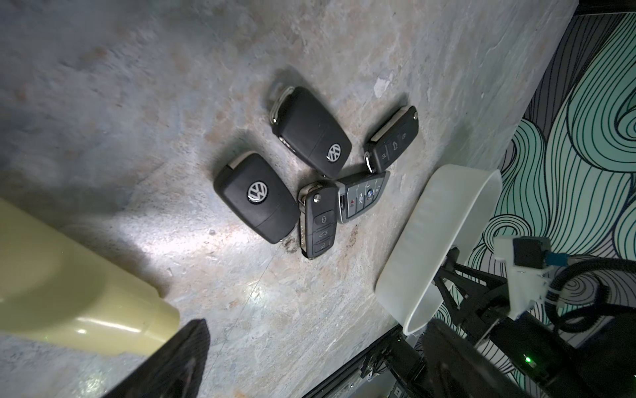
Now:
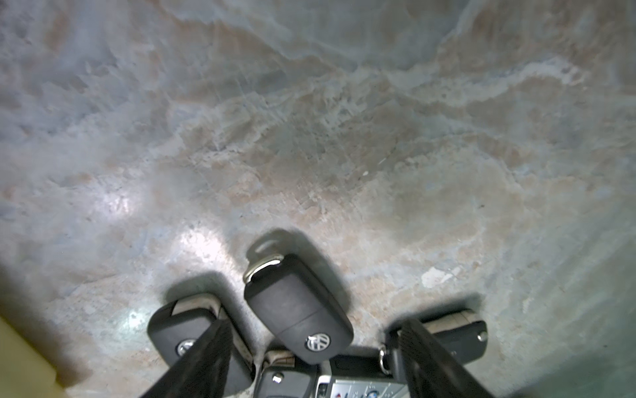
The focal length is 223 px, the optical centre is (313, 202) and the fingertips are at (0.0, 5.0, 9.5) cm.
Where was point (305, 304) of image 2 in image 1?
[319, 122]
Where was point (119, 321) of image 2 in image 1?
[181, 214]
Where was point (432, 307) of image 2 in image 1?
[384, 114]
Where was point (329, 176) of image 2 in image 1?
[301, 5]
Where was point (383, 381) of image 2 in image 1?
[373, 178]
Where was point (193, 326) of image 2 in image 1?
[254, 169]
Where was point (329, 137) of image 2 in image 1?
out of view
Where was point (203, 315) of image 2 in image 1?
[256, 158]
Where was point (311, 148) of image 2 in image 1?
out of view
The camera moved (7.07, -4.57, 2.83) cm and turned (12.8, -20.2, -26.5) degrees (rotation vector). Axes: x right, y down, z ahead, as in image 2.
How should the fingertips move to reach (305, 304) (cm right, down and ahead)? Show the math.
Same point in image 1: (319, 122)
Lens distortion: small
Without the rotation = (319, 122) rotated by (-12.8, 20.2, 26.5) degrees = (423, 199)
Parallax in x = 423 - 305 = 118 px
Pixels from centre = 423 - 313 = 110 px
Depth = (focal length * move right - pixels from centre * move ahead) / parallax = (223 * 7.07 - 110 * 2.83) / 118 = (1576.61 - 311.3) / 118 = 1265.31 / 118 = 10.7 cm
Right of the camera ~ -0.4 cm
Down from the camera ~ 4.6 cm
From the fingertips = (right, down, depth) - fingertips = (-0.4, 4.6, 10.7) - (0.0, 5.0, 9.5) = (-0.4, -0.4, 1.2) cm
Between the fingers? maybe
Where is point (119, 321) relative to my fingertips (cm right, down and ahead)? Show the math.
Same point in image 1: (181, 214)
Lens distortion: small
Without the rotation = (181, 214) rotated by (-12.8, 20.2, 26.5) degrees = (266, 222)
Parallax in x = 266 - 119 = 147 px
Pixels from centre = 266 - 313 = -47 px
Depth = (focal length * move right - pixels from centre * move ahead) / parallax = (223 * 7.07 - (-47) * 2.83) / 147 = (1576.61 - (-133.01)) / 147 = 1709.62 / 147 = 11.6 cm
Right of the camera ~ -10.1 cm
Down from the camera ~ 5.8 cm
From the fingertips = (right, down, depth) - fingertips = (-10.1, 5.8, 11.6) - (0.0, 5.0, 9.5) = (-10.1, 0.8, 2.1) cm
Between the fingers? no
